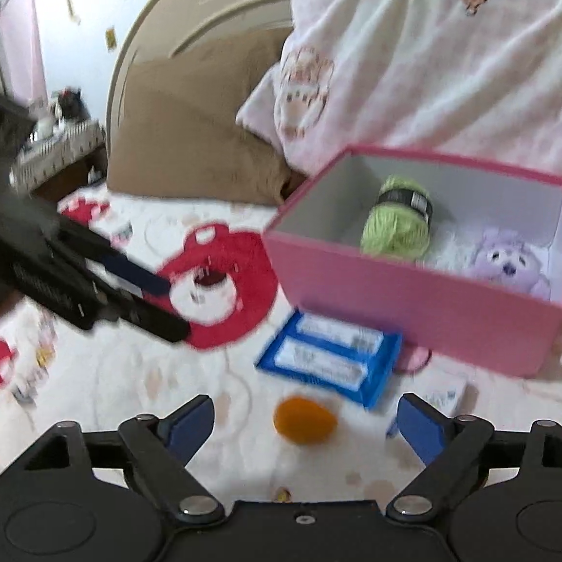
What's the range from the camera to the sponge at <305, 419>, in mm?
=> That's 285 millimeters.
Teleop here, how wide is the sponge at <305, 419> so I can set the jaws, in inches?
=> Just about 2.1 inches.
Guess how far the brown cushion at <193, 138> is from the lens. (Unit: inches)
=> I'd estimate 23.3 inches.
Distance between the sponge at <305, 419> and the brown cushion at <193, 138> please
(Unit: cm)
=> I'd say 55.7 centimeters.
